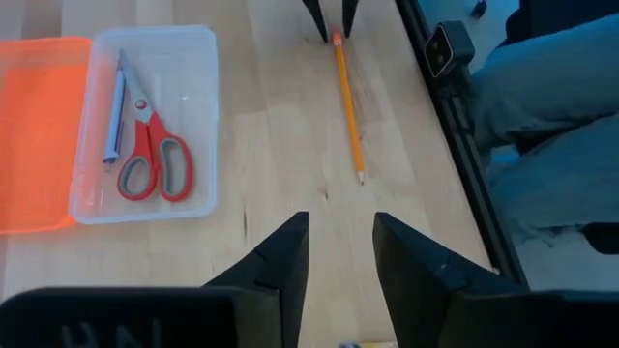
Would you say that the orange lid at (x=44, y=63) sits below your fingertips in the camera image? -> No.
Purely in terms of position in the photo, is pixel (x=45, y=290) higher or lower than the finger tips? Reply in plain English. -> In the photo, pixel (x=45, y=290) appears lower than the finger tips.
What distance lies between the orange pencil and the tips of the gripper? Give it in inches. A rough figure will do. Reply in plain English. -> Looks like 10 in.
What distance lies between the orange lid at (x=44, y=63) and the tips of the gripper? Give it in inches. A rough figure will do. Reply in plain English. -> Looks like 18 in.
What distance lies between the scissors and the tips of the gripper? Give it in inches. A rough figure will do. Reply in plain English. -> Looks like 12 in.
